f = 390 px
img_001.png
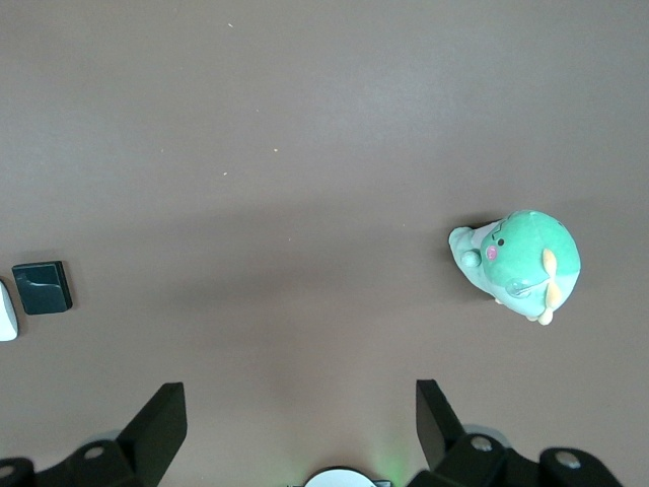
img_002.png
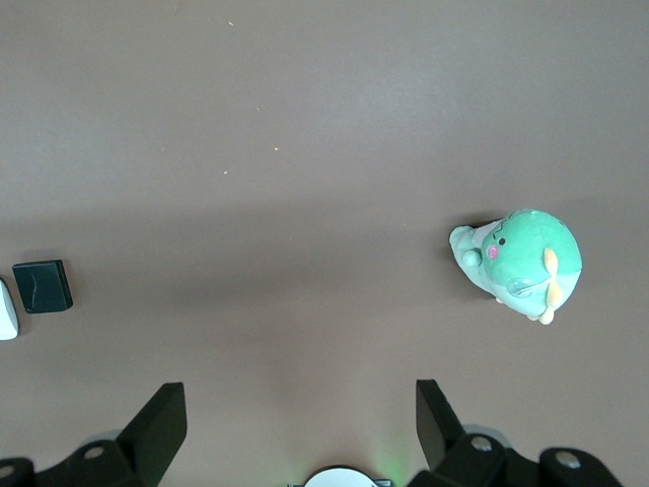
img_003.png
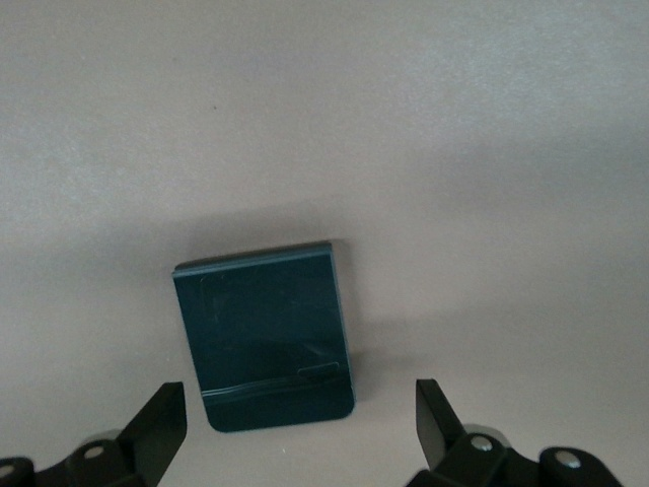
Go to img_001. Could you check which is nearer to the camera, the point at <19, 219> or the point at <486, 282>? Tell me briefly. The point at <486, 282>, I think.
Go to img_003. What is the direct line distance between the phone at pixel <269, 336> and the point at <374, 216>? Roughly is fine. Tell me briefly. 7 centimetres
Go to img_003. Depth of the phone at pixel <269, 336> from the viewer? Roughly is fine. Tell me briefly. It's roughly 17 centimetres from the lens.
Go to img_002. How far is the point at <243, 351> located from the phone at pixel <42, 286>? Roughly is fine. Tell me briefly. My estimate is 33 centimetres.
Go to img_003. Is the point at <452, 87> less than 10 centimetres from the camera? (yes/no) no
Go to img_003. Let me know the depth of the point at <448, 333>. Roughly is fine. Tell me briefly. Around 19 centimetres.
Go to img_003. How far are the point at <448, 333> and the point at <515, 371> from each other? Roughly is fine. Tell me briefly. approx 4 centimetres
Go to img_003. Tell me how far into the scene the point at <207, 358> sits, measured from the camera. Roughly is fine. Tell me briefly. Its depth is about 17 centimetres.
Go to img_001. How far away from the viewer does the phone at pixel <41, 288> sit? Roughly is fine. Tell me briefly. That's 62 centimetres.
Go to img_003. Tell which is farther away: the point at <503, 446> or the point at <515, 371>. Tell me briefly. The point at <515, 371> is the farther one.
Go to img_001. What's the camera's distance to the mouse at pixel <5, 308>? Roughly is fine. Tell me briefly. Its depth is about 62 centimetres.
